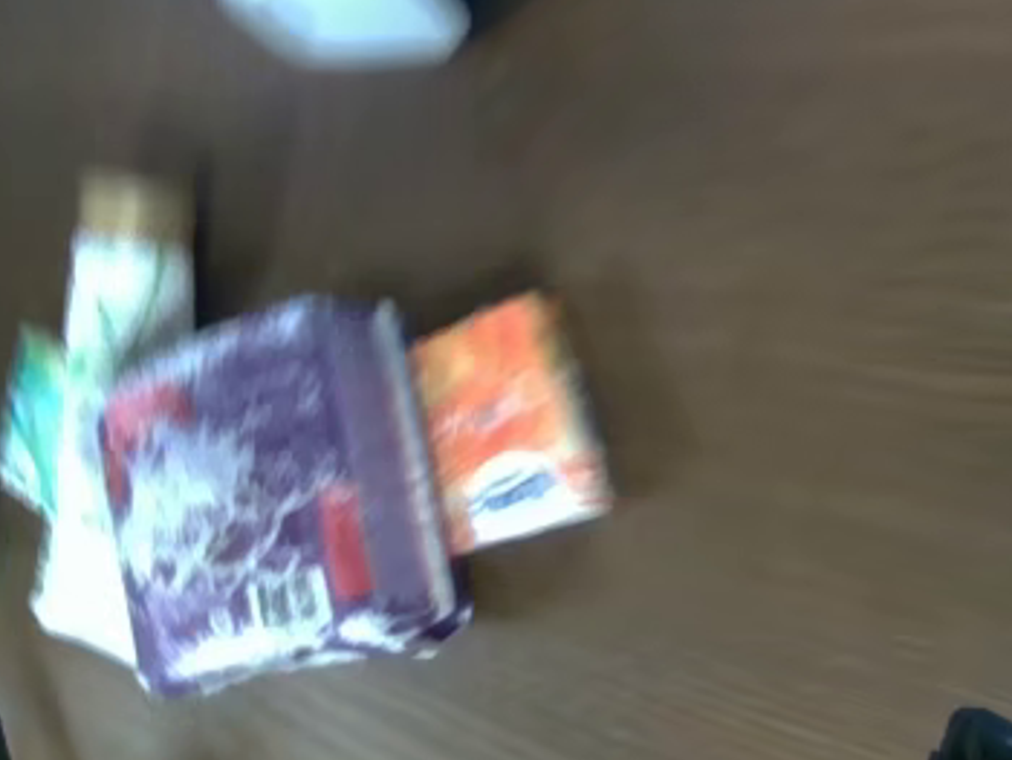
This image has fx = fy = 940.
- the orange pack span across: 52 millimeters
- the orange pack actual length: 77 millimeters
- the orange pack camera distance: 307 millimeters
